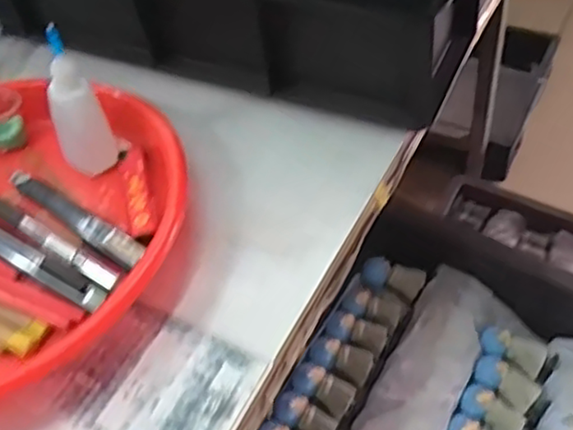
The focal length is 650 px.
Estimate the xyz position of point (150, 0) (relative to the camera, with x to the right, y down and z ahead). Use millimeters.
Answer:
(-97, -154, 460)

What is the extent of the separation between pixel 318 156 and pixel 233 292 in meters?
0.114

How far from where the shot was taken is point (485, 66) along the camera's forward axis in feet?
3.684

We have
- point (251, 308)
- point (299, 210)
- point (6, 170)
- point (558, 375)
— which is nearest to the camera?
point (251, 308)

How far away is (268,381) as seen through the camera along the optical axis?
0.362m

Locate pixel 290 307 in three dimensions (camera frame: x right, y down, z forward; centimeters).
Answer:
(0.3, 5.2, 38.2)

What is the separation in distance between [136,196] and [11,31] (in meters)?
0.251

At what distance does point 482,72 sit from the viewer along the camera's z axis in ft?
3.738

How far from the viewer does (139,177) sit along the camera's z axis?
0.439 m

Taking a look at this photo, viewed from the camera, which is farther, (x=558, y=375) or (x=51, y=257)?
(x=558, y=375)

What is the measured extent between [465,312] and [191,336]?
27.5cm

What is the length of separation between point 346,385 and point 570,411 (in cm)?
17.2

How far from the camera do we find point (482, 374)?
21.14 inches

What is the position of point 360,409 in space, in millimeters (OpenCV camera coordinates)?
(59, 152, 526)

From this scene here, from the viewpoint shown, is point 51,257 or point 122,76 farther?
point 122,76

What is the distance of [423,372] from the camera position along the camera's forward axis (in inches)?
20.82

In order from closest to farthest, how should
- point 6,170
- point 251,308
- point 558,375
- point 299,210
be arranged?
point 251,308, point 299,210, point 6,170, point 558,375

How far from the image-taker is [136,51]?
0.511 meters

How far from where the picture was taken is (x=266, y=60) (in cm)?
45.5

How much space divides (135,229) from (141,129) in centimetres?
7.7

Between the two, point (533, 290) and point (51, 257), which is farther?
point (533, 290)

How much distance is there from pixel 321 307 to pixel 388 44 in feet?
0.560

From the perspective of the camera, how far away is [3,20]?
0.561 m
